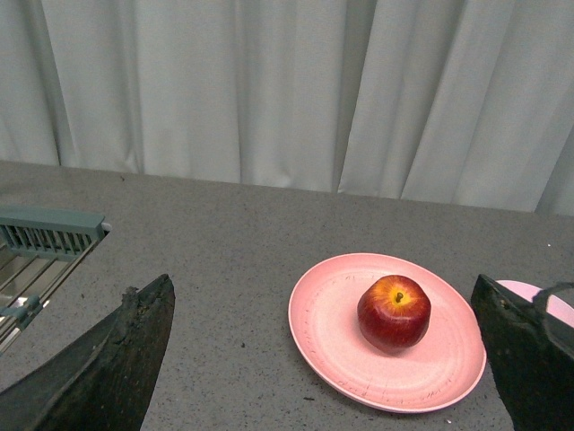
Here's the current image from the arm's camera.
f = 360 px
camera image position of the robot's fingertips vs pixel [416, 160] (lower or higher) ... lower
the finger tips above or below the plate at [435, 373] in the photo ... above
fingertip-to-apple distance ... 30 cm
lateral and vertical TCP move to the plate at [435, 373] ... right by 15 cm, then down by 27 cm
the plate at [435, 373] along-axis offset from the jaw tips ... 18 cm
